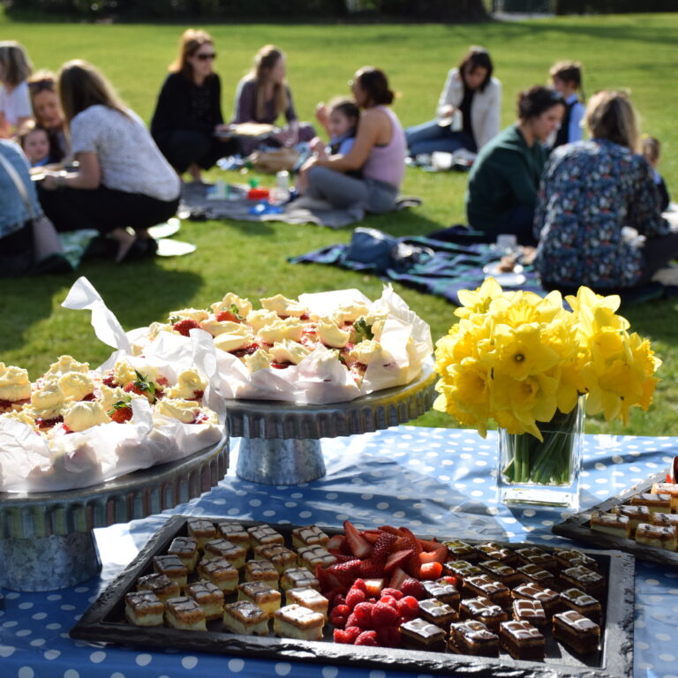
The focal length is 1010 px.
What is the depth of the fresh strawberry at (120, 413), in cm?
214.3
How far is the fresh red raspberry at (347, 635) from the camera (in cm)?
182.0
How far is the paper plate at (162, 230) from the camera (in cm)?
735.2
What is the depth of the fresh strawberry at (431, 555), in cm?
208.8
